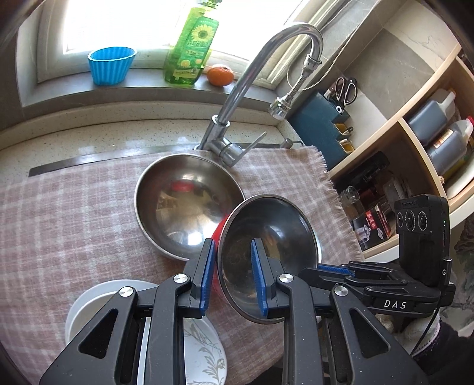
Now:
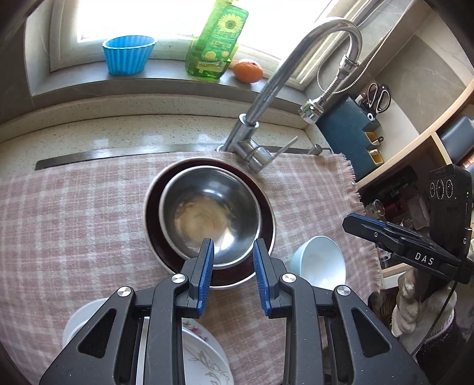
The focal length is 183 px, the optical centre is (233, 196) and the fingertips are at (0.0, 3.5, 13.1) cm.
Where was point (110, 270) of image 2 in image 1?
[106, 259]
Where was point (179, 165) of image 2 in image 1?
[161, 163]
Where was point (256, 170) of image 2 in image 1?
[230, 164]
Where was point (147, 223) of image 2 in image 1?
[138, 214]
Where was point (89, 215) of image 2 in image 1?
[84, 212]
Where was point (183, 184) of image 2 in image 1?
[165, 178]
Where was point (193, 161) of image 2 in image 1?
[173, 158]
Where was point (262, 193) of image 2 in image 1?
[236, 184]
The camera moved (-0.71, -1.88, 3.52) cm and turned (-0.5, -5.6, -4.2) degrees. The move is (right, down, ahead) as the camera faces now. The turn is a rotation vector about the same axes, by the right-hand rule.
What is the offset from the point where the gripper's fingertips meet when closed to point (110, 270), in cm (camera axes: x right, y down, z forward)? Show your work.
Match in image 1: (106, 259)
Lens distortion: too large to triangulate
Depth by eye ≈ 16.9 cm
Right of the camera ≈ -14.7 cm
Down from the camera ≈ 8.8 cm
From the fingertips = (right, down, depth) - fingertips = (-14.7, 8.8, 16.9) - (0.0, 3.5, 13.1) = (-14.7, 5.3, 3.8) cm
If I closed now, would that point be between the fingertips? no
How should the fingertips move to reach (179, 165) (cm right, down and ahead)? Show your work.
Match in image 1: (161, 163)
Lens distortion: small
With the camera's turn undone = (161, 163) rotated by (0.5, 5.6, 4.2) degrees = (183, 158)
Parallax in y = 158 - 165 = -7 px, too small to triangulate
Depth by eye ≈ 19.3 cm
Right of the camera ≈ -6.0 cm
Down from the camera ≈ -3.5 cm
From the fingertips = (right, down, depth) - fingertips = (-6.0, -3.5, 19.3) - (0.0, 3.5, 13.1) = (-6.0, -7.0, 6.2) cm
If I closed now, would that point be between the fingertips? no
